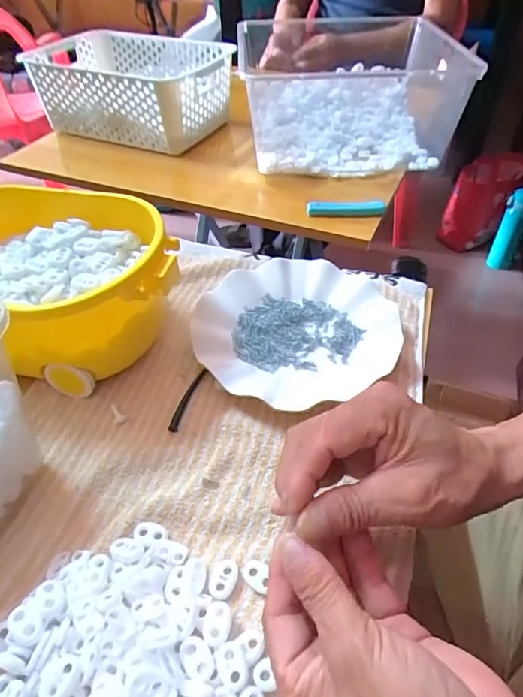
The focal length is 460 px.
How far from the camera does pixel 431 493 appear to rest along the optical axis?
0.233 meters

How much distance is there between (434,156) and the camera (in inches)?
25.93

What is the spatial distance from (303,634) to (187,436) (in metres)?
0.173

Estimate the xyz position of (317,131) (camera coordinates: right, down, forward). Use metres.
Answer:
(0.089, -0.343, 0.734)

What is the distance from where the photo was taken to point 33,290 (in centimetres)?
37.5

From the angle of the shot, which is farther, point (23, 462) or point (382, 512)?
point (23, 462)

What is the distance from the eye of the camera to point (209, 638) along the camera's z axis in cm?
25.9

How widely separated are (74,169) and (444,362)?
839 mm

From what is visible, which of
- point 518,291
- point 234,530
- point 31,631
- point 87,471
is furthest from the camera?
point 518,291

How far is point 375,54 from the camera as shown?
1.064 m

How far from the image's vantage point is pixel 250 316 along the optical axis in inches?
17.57

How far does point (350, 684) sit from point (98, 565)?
165mm

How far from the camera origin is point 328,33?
101.1cm

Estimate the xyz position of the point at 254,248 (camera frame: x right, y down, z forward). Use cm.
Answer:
(-1.7, -24.5, 113.4)

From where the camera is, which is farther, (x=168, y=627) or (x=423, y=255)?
(x=423, y=255)

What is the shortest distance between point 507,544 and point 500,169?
48.32 inches

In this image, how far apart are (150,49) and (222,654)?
0.914 m

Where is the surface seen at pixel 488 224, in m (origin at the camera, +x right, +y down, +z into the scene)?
(0.660, -0.362, 1.354)

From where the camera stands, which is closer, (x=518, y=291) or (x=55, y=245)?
(x=55, y=245)

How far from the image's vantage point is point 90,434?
36.7 cm

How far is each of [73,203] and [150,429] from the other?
23.0cm

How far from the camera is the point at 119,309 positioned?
347 millimetres

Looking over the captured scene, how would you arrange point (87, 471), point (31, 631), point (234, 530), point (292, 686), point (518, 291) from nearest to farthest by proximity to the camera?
point (292, 686) < point (31, 631) < point (234, 530) < point (87, 471) < point (518, 291)
